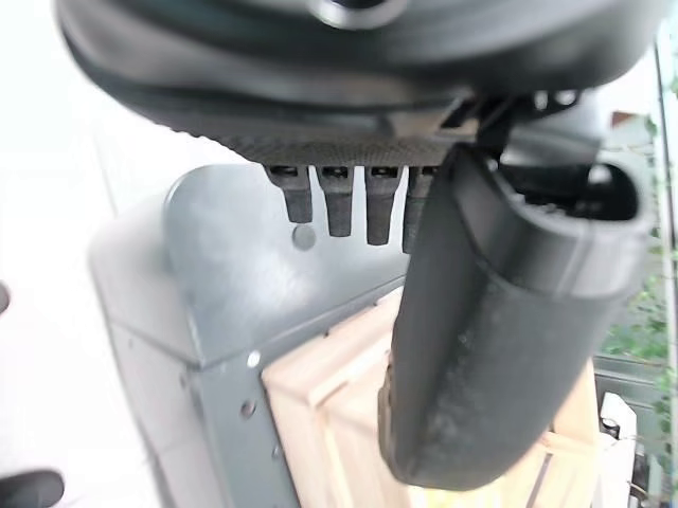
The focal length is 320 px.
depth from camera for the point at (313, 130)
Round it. 6 cm
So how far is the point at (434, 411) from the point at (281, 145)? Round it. 7 cm
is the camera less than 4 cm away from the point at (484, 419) Nope
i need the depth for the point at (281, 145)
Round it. 7 cm
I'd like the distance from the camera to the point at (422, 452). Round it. 8 cm
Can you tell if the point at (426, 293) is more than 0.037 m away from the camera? Yep
